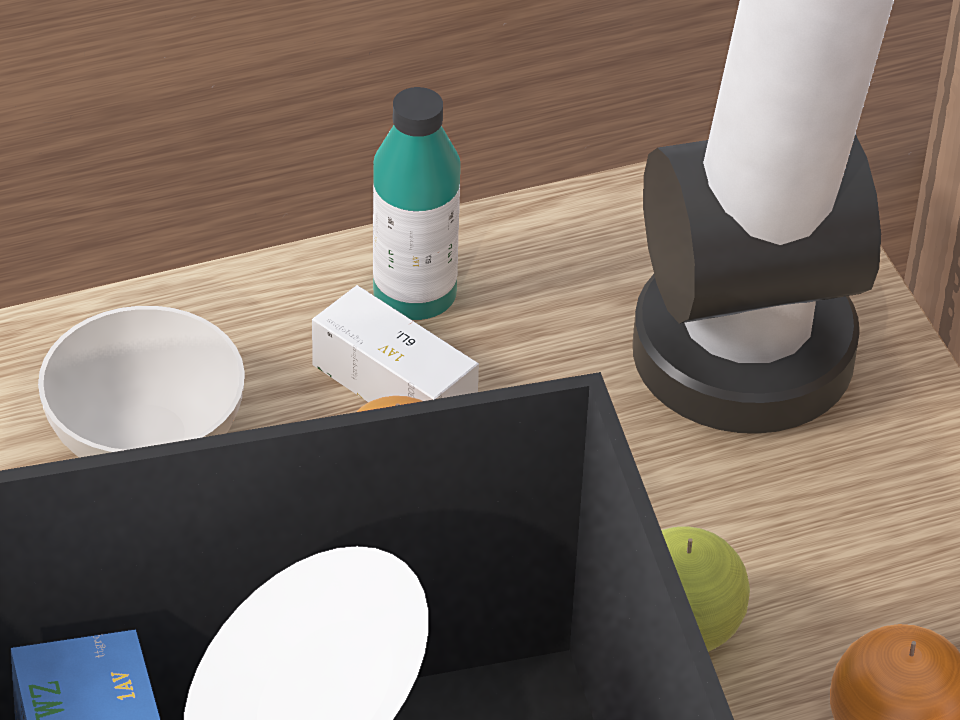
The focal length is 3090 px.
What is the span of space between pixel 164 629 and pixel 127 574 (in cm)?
5.3

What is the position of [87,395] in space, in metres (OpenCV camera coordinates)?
(-0.237, 0.021, 1.865)

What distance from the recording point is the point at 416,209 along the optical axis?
6.130ft

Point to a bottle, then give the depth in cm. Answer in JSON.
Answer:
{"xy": [416, 209], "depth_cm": 186.8}

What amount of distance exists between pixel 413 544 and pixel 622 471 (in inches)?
5.92

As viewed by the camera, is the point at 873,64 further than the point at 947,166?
No

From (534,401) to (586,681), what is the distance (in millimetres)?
204

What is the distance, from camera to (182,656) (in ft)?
5.481

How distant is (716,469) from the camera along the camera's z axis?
1.855m

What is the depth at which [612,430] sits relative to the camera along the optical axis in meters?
1.575

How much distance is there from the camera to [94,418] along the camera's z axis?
1.863 meters

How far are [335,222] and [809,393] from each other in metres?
1.246

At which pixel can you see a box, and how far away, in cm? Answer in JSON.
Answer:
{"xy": [386, 352], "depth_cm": 185.8}

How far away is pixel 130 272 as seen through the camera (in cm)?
299.1

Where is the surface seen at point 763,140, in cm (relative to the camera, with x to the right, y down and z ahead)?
(15.7, -12.2, 171.5)

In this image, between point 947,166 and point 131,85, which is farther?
point 131,85

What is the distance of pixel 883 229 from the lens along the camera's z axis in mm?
3061

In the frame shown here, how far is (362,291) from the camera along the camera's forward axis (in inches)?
74.55

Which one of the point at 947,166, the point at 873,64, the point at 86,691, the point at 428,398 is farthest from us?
the point at 947,166
